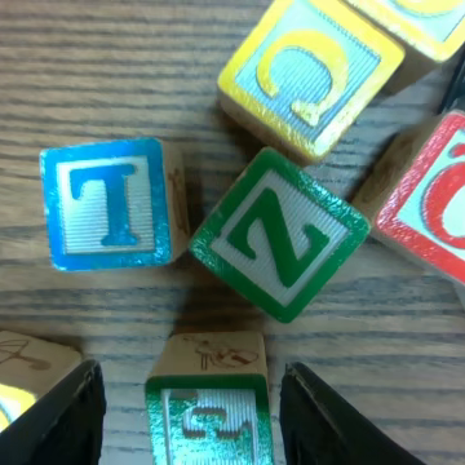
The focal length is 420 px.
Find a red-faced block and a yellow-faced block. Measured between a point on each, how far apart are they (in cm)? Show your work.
Red-faced block: pixel (461, 194), depth: about 8.8 cm
Yellow-faced block: pixel (315, 60), depth: about 8.9 cm
Gap across the image: about 4.2 cm
Depth gap = 8.9 - 8.8 = 0.1 cm
Distance = sqrt(gap across the image^2 + depth gap^2) = sqrt(4.2^2 + 0.1^2) = 4.2 cm
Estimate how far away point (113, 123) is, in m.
0.13
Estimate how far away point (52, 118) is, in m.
0.13
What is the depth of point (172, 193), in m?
0.10
